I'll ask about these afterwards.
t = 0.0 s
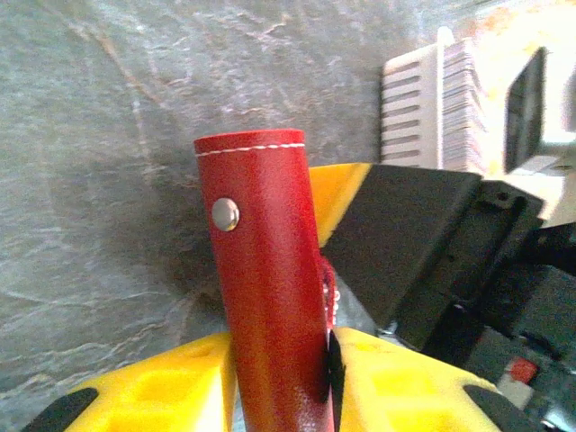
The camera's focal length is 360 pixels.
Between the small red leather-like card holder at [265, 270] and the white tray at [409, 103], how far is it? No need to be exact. About 19 cm
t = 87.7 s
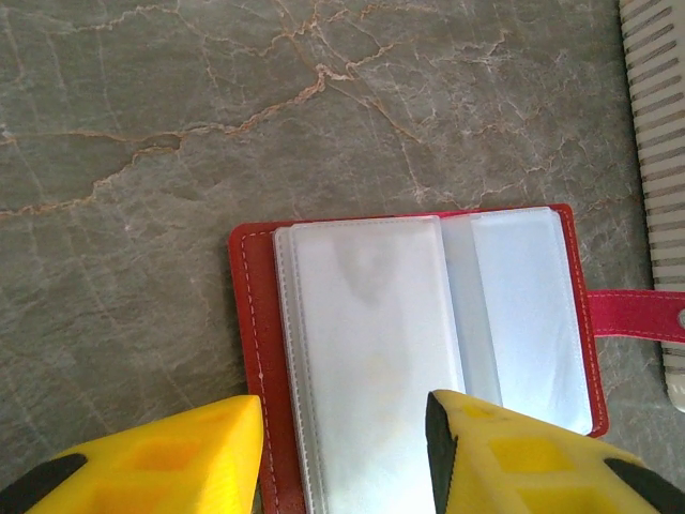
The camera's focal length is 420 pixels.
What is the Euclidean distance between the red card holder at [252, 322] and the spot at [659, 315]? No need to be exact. About 17 cm
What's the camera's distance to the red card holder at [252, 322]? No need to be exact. About 11 cm
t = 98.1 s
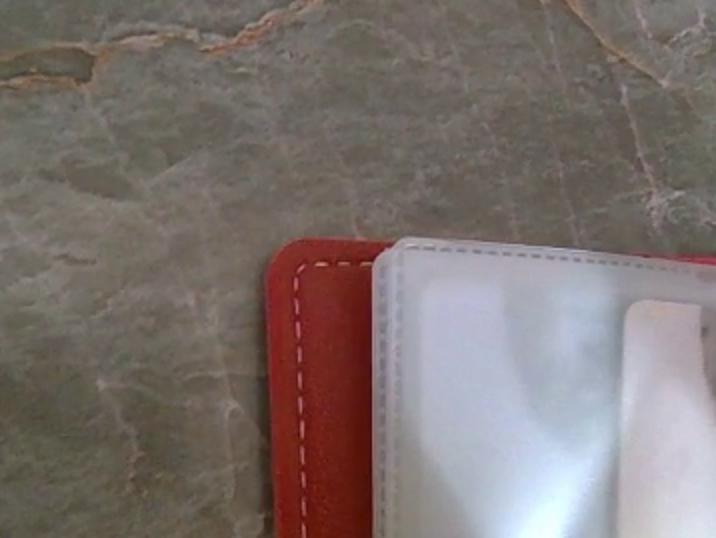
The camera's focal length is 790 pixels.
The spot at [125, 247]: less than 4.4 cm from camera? No
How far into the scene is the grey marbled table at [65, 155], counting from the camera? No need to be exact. About 9 cm
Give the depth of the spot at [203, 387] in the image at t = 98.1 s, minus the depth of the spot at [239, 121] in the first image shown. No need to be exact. -4 cm
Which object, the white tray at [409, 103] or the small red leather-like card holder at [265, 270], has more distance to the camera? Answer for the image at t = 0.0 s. The white tray
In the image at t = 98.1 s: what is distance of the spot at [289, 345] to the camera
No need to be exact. About 10 cm
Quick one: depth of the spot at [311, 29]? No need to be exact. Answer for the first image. About 17 cm
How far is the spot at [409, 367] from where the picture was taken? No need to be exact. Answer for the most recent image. About 9 cm
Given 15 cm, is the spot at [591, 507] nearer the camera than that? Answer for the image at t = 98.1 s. Yes
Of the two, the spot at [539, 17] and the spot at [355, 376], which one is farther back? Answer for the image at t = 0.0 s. The spot at [539, 17]
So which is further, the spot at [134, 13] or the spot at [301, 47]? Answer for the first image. The spot at [301, 47]
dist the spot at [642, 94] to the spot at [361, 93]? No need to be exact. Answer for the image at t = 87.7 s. About 19 cm
